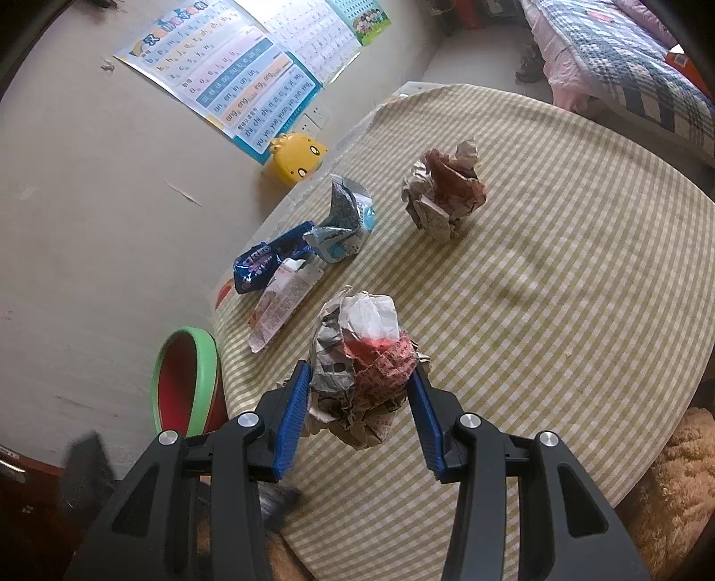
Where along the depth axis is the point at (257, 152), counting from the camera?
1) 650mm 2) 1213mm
1
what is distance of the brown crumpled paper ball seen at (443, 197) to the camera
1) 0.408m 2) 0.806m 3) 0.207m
3
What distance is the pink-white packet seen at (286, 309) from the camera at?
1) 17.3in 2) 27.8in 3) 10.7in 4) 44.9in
3
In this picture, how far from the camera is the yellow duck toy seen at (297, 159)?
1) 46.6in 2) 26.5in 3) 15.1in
2
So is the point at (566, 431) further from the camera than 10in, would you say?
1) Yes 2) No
2
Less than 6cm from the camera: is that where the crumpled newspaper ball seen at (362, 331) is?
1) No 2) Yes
1
